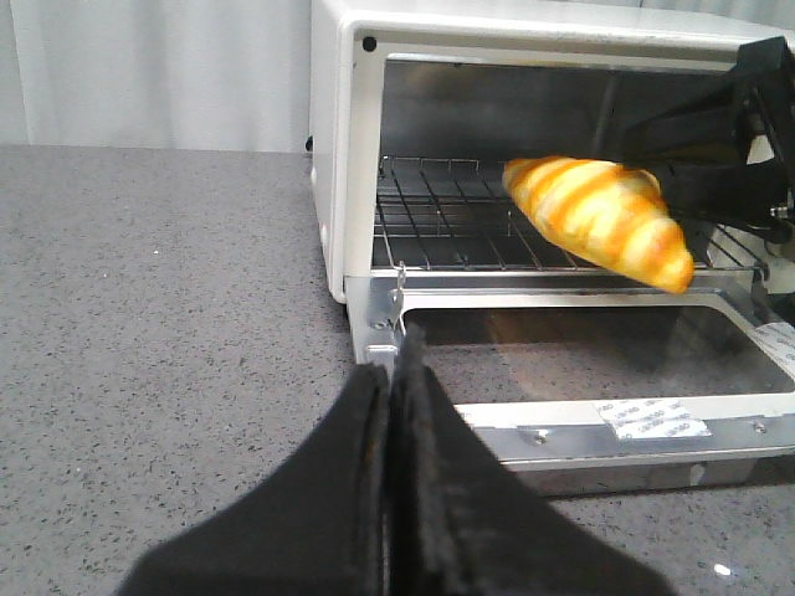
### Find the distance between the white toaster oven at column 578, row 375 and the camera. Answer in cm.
40

